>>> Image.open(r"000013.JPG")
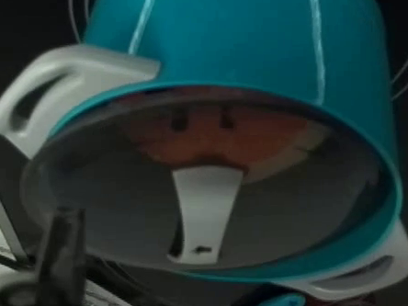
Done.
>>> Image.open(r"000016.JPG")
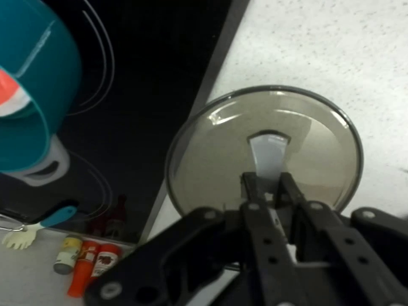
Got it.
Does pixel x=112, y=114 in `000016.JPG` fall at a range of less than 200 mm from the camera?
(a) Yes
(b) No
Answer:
b
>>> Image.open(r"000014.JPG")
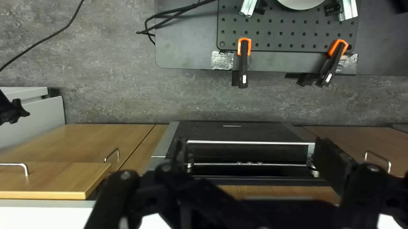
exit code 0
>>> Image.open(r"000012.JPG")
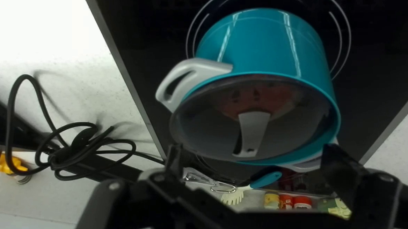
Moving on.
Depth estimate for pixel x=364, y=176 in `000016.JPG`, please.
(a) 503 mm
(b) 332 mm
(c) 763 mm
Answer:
b
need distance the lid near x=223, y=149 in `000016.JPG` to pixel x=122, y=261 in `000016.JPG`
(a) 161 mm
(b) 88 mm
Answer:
b
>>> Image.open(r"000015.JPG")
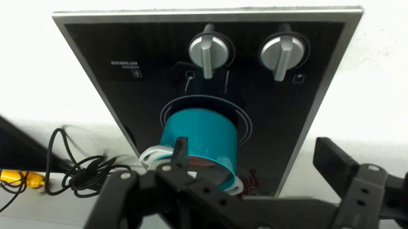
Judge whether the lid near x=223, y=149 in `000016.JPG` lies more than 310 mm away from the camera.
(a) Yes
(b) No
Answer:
b
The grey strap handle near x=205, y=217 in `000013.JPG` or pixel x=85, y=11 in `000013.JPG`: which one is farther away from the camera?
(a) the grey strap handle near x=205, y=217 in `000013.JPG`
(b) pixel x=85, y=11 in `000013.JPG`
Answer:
b
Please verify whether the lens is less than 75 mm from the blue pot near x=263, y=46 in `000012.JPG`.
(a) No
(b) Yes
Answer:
a
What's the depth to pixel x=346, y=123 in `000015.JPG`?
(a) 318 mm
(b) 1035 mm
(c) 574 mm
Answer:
a
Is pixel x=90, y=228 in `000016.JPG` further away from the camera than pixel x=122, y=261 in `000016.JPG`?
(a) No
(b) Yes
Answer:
b
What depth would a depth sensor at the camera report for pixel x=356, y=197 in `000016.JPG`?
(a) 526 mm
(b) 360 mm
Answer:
b
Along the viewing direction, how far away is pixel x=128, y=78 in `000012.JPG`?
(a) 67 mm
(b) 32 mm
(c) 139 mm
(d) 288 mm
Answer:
d
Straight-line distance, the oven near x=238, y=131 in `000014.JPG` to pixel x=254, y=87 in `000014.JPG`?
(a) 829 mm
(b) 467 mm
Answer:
b
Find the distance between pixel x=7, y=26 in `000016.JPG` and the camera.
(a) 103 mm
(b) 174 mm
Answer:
b
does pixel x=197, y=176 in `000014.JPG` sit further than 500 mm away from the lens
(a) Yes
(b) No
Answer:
a
